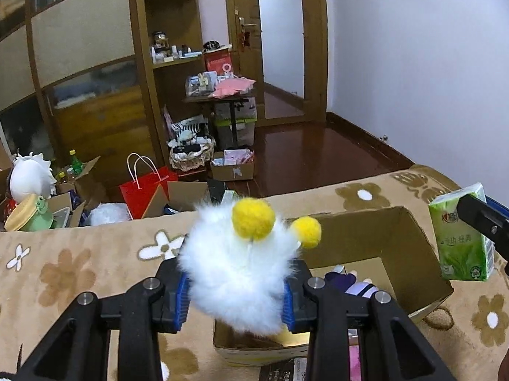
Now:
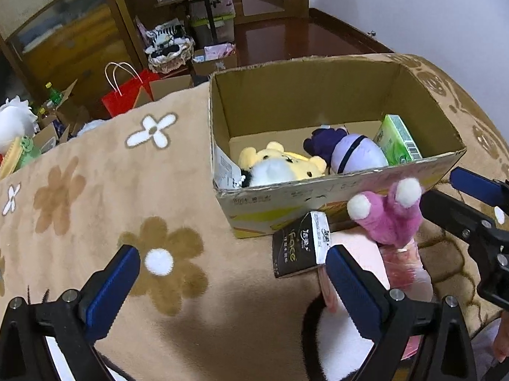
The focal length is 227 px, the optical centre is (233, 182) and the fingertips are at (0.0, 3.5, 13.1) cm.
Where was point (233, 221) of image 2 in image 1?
[228, 359]
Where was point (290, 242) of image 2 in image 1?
[274, 377]
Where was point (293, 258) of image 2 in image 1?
out of view
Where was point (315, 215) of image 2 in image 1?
[298, 361]
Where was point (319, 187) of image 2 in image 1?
[302, 348]
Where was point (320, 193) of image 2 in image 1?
[304, 349]
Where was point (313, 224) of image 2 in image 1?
[294, 369]
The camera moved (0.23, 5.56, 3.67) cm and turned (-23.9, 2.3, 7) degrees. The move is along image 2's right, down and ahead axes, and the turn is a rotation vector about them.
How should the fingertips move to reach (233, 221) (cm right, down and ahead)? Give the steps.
In image 1: (228, 359)
Lens distortion: too large to triangulate
Depth by eye ≈ 18.9 cm
Right of the camera = (x − centre x) × depth ÷ focal length = (233 − 233) × 18.9 ÷ 227 = 0.0 cm
Down from the camera = (y − centre y) × depth ÷ focal length = (221 − 182) × 18.9 ÷ 227 = 3.2 cm
From the fingertips = (right, down, depth) − fingertips = (0.0, 3.2, 18.9) − (0.0, 3.5, 13.1) = (0.0, -0.3, 5.8) cm
Between the fingers? no
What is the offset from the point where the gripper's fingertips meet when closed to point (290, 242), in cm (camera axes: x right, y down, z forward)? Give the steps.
In image 1: (274, 377)
Lens distortion: too large to triangulate
Depth by eye ≈ 19.3 cm
Right of the camera ≈ 5.1 cm
Down from the camera ≈ 5.3 cm
From the fingertips = (right, down, depth) − fingertips = (5.1, 5.3, 19.3) − (0.0, 3.5, 13.1) = (5.1, 1.8, 6.2) cm
Between the fingers? no
